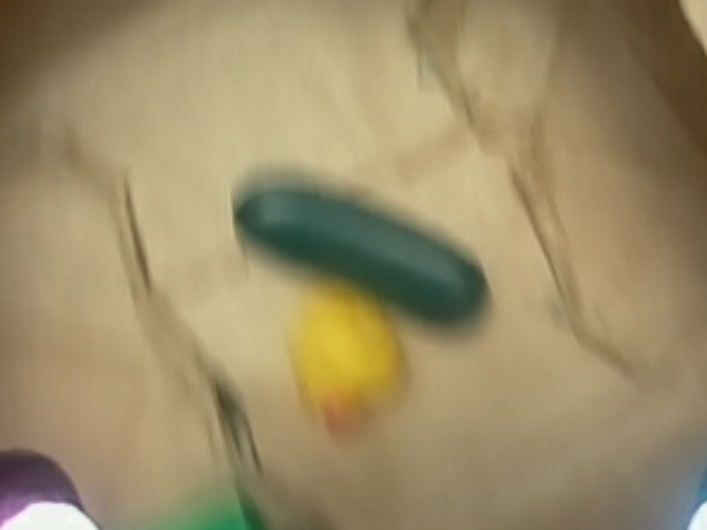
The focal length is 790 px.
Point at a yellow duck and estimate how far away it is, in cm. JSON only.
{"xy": [346, 348], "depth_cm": 21.3}
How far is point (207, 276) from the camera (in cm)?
23.2
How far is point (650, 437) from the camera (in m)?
0.222
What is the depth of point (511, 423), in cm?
22.7
